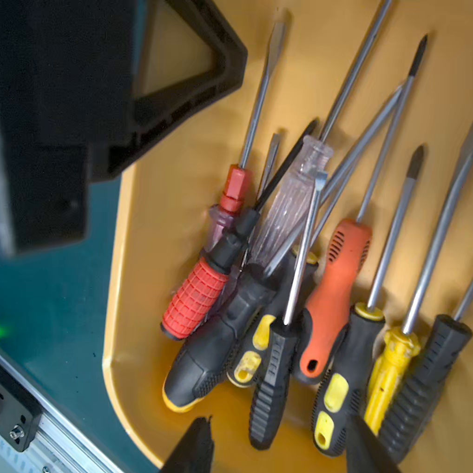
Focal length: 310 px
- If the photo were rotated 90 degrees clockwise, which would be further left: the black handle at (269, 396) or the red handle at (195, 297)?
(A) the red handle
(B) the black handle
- B
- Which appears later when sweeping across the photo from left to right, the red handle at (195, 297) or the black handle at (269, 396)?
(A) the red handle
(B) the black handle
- B
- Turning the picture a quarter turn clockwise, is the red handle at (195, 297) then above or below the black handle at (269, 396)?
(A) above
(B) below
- A
